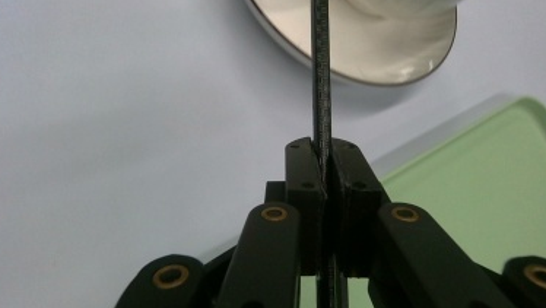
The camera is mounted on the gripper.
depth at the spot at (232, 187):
18.2cm
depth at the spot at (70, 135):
16.5cm
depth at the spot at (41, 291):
14.4cm
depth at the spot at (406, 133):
23.4cm
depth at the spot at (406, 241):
6.2cm
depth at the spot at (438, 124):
24.7cm
